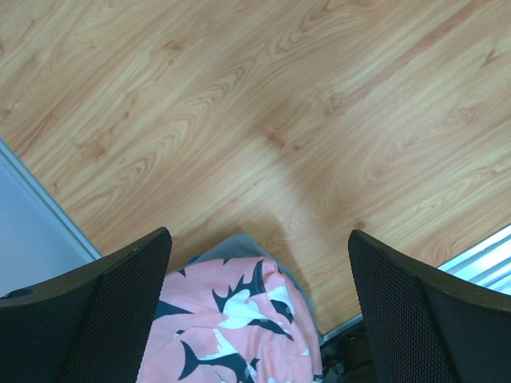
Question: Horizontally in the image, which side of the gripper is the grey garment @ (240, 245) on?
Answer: Left

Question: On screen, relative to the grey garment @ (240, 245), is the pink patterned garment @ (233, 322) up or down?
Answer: Down

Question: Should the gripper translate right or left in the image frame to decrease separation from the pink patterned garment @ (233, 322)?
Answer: Left

